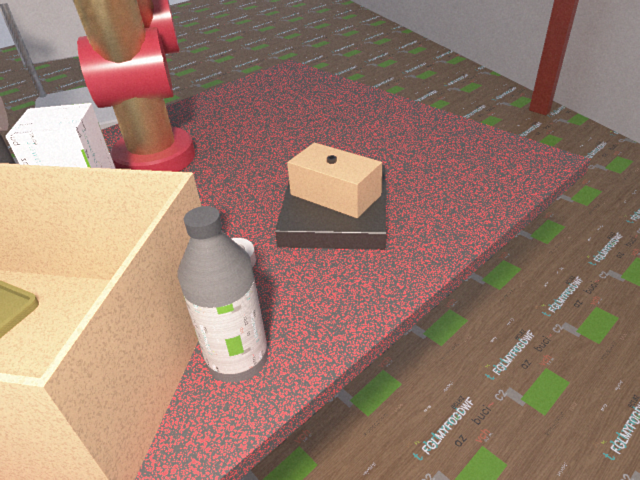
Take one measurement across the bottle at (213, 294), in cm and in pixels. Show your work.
Actual span ~ 6.4 cm
Edge pixels: (185, 300), (255, 287)
Span in the image = sqrt((255 - 185)**2 + (300 - 287)**2) = 71 px
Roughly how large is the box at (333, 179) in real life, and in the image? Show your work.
Actual span ~ 13.5 cm
Edge pixels: (288, 166), (380, 193)
Span in the image = sqrt((380 - 288)**2 + (193 - 166)**2) = 96 px
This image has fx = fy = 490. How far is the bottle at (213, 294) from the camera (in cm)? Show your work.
Depth = focal length * actual span / span in the image = 490 * 6.4 / 71 = 44.2 cm
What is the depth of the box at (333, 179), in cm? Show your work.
Depth = focal length * actual span / span in the image = 490 * 13.5 / 96 = 68.9 cm
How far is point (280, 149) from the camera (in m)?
0.889
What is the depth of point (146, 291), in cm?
43.4
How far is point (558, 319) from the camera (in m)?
1.573
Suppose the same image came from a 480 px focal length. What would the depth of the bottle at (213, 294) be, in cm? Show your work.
Depth = focal length * actual span / span in the image = 480 * 6.4 / 71 = 43.3 cm
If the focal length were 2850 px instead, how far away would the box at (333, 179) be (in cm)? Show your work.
Depth = focal length * actual span / span in the image = 2850 * 13.5 / 96 = 400.8 cm
